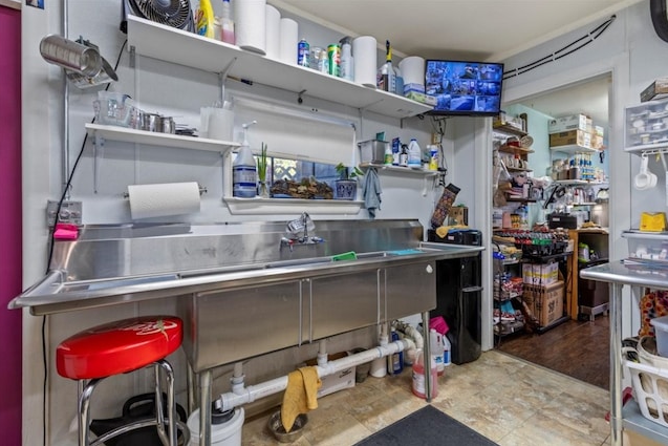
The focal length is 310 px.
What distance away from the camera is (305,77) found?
1965 millimetres

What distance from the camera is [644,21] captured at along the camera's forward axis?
2075 mm

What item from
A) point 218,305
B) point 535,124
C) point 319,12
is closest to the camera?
point 218,305

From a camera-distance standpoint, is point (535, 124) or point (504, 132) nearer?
point (504, 132)

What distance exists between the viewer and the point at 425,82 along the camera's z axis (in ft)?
8.47

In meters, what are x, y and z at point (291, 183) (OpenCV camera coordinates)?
(-0.29, -0.27, 2.13)

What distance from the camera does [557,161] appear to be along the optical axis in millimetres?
4741

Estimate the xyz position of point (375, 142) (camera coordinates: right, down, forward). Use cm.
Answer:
(32, -61, 238)

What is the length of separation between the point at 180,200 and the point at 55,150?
0.57 metres

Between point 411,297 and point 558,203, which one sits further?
point 558,203

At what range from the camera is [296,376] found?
5.79ft

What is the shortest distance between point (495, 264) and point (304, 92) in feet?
8.12

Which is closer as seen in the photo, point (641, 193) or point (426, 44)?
point (641, 193)

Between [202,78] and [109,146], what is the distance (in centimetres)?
65

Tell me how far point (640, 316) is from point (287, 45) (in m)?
2.85

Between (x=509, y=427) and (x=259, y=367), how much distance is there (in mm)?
1557

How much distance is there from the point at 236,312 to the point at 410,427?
4.29 ft

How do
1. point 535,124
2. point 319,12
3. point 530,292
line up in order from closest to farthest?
1. point 319,12
2. point 530,292
3. point 535,124

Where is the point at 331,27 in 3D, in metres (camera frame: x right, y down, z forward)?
(-0.02, -1.48, 2.38)

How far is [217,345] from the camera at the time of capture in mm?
1306

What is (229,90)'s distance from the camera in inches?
76.2

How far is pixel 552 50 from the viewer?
2.55m

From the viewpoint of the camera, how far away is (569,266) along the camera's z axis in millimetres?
3855
